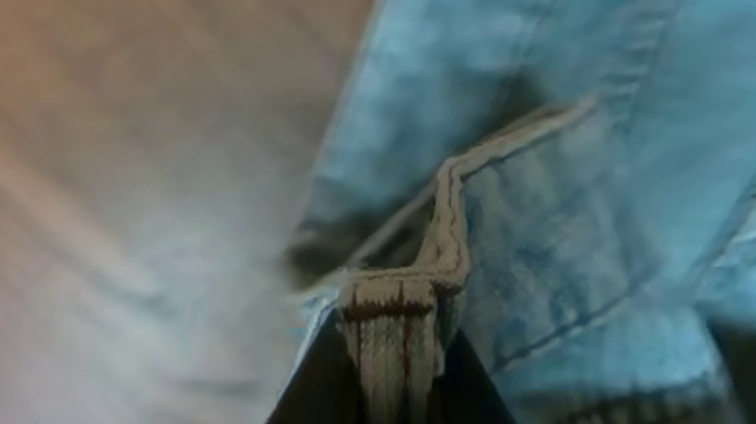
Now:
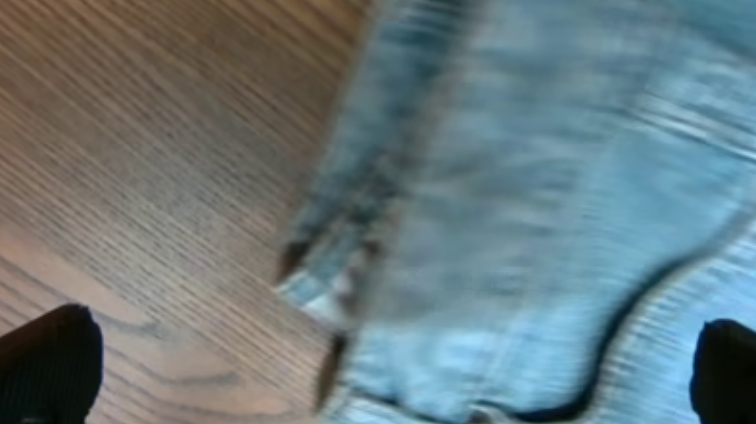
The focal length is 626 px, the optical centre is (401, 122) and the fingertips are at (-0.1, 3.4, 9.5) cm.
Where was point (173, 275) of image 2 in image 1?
[197, 234]
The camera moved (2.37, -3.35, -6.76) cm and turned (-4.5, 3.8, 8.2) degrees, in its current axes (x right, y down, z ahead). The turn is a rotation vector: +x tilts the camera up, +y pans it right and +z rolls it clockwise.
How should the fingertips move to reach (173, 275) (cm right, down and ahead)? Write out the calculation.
Match in image 1: (197, 234)
Lens distortion: small
Without the rotation = (197, 234) rotated by (4.5, -3.8, -8.2) degrees = (168, 217)
Disparity in y = 217 - 275 = -58 px
Pixels from centre = 217 - 122 = 95 px
Depth = (focal length * move down - pixels from centre * move ahead) / disparity = (626 * (-3.35) - 95 * (-6.76)) / (-58) = (-2097.1 - (-642.2)) / (-58) = -1454.9 / (-58) = 25.1 cm
Right of the camera = (x - centre x) * depth / focal length = (173 - 401) * 25.1 / 626 = -9.1 cm
Down from the camera = (y - centre y) * depth / focal length = (275 - 122) * 25.1 / 626 = 6.1 cm
Offset = (right, down, depth) - fingertips = (-9.1, 6.1, 25.1) - (-0.1, 3.4, 9.5) = (-9.0, 2.7, 15.6) cm
Would the fingertips close on that exact spot? no
